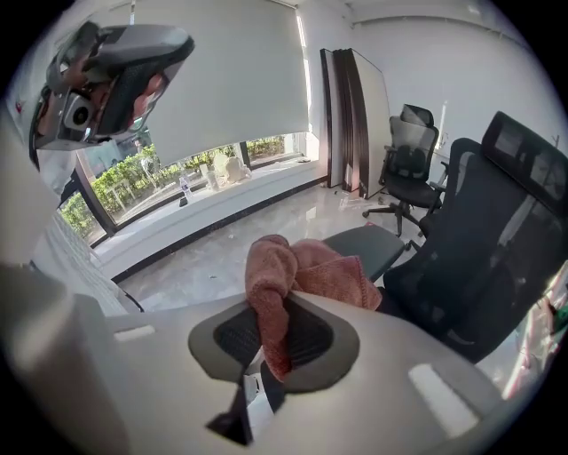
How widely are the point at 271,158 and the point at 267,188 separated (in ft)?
1.820

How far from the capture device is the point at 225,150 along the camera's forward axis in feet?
4.930

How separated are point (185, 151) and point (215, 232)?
83.3 centimetres

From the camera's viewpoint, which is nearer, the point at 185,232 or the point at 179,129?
the point at 179,129

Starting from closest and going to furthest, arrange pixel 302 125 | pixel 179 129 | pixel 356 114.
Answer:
pixel 179 129
pixel 356 114
pixel 302 125

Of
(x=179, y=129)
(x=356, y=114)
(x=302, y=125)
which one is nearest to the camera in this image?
(x=179, y=129)

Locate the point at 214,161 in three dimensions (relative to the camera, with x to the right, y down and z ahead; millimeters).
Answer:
(-839, -789, 1503)

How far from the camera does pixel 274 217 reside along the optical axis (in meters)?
1.440

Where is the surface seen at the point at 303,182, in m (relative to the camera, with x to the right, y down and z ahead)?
(0.314, -0.565, 1.776)

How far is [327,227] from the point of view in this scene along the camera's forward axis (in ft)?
4.098

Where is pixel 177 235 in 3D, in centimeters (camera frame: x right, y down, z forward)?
(-100.5, 10.8, 110.9)

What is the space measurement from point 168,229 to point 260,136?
1.308 m

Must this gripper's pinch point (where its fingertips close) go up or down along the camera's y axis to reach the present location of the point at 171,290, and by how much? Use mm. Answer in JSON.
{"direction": "down", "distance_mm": 484}

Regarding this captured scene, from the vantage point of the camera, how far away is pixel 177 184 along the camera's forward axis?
122.3 cm

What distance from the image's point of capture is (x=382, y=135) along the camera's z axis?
1343mm

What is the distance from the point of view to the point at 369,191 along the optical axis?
4.953 ft

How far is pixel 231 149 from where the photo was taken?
1490mm

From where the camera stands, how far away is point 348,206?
1468 millimetres

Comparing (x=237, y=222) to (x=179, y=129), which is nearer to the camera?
(x=179, y=129)

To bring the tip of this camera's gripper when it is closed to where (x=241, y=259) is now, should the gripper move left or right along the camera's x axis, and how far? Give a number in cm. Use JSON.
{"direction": "left", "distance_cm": 31.1}

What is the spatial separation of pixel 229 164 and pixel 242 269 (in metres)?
0.941

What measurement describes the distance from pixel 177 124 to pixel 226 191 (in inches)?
29.38

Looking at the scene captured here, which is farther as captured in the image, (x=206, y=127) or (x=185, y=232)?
(x=185, y=232)

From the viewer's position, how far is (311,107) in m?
1.353

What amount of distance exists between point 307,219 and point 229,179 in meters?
0.879

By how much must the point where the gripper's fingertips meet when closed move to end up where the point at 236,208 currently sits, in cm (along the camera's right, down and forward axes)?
(-46.3, -21.7, 126.7)

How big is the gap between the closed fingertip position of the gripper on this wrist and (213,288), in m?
0.992
